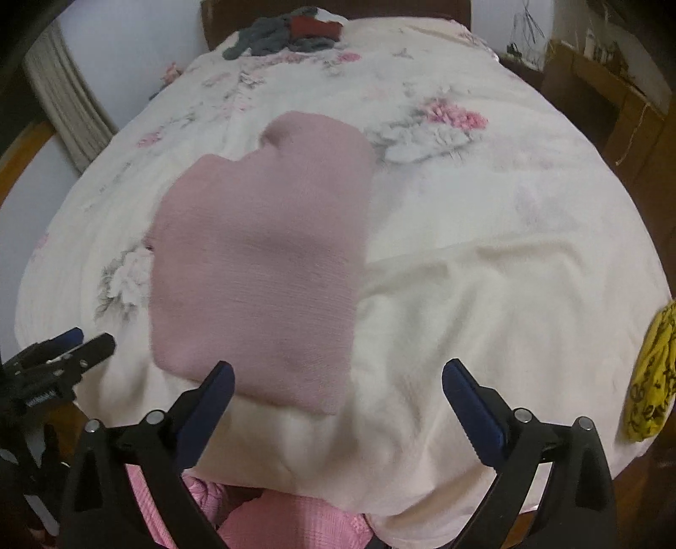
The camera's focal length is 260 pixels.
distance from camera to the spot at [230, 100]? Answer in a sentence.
The depth is 0.622 metres.
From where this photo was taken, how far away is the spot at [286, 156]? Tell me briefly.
Estimated at 0.256 metres.
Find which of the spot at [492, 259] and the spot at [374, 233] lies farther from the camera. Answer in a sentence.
The spot at [374, 233] is further.
